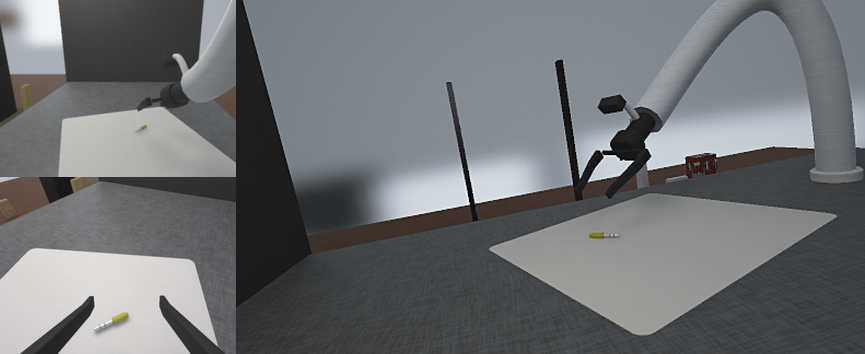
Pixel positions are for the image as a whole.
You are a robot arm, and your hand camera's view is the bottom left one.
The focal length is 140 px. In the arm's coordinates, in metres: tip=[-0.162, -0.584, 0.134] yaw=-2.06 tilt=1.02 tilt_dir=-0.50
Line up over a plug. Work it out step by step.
Plug: at (112, 321)
Where the gripper would land if lowered vertically: (128, 327)
Offset right in the picture ≈ -0.023 m
Offset up in the picture ≈ 0.006 m
Picture right, in the arm's axes = (cos(yaw), sin(yaw)) = (cos(-2.06), sin(-2.06)) = (-0.470, -0.883)
Picture up, in the arm's axes = (-sin(yaw), cos(yaw)) = (0.883, -0.470)
Move = offset right × picture right + offset up × picture up = -0.023 × (-0.470, -0.883) + 0.006 × (0.883, -0.470) = (0.016, 0.017) m
New position = tip + move = (-0.162, -0.584) + (0.016, 0.017) = (-0.146, -0.567) m
Length of the move = √(0.016² + 0.017²) = 0.023 m
Lined up before the move (within 0.02 m)? 0.023 ≥ 0.02, so no
